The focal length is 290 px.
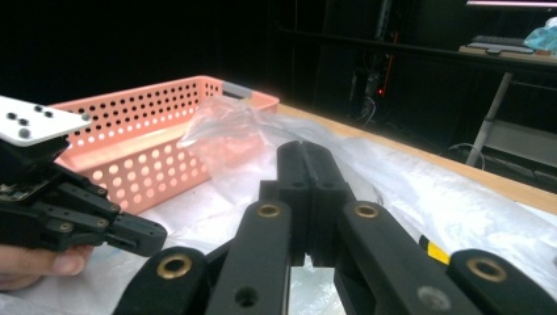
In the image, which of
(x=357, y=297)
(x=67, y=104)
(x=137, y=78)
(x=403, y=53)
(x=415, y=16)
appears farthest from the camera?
(x=415, y=16)

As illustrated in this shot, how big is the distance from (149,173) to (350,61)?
1480 mm

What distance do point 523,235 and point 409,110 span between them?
5.341 feet

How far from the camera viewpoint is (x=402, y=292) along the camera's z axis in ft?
0.158

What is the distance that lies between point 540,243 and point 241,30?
1.460m

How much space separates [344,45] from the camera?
1.216 metres

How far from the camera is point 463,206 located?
0.315 meters

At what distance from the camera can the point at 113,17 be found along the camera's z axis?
1089 millimetres

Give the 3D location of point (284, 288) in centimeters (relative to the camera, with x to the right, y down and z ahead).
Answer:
(0.1, 2.3, 5.1)

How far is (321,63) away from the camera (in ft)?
5.221

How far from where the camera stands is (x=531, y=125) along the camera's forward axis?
126.4 cm

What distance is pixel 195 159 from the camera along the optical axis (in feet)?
1.151

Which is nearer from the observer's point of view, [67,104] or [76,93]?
[67,104]

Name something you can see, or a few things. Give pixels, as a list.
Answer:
- bag (226, 127)
- basket (141, 139)

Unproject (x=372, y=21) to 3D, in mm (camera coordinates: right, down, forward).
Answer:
(548, -789, 1634)

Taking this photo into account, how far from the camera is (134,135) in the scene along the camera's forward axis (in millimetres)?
481

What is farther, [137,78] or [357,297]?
[137,78]

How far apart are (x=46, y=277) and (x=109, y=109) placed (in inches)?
10.58
